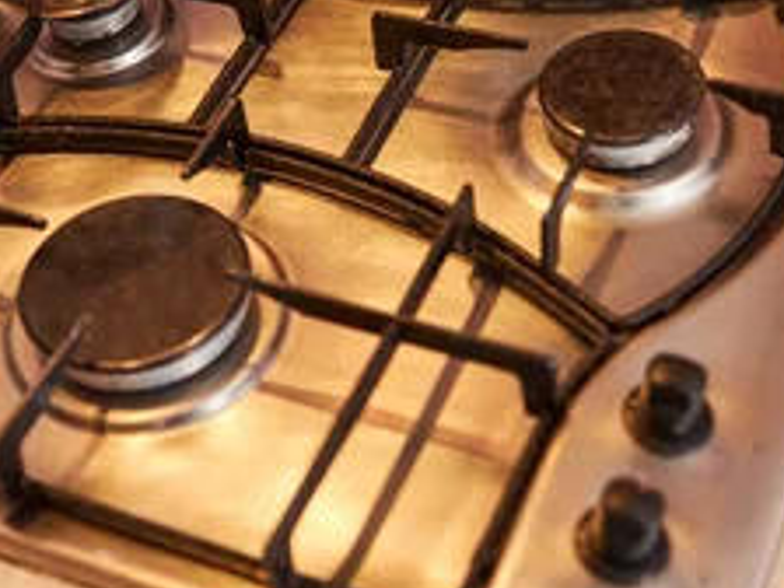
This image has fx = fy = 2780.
Q: Can you tell how far the burner cap at [138, 292] is from the camera? No need to be exact.
A: Roughly 1.2 m from the viewpoint.
Q: Tell me the distance from the viewpoint to point [628, 169]. No need to be exact.
A: Roughly 1.3 m.
Q: What's the distance to point [141, 281] from the camera position? No need to be exact.
A: Looks like 1.2 m.
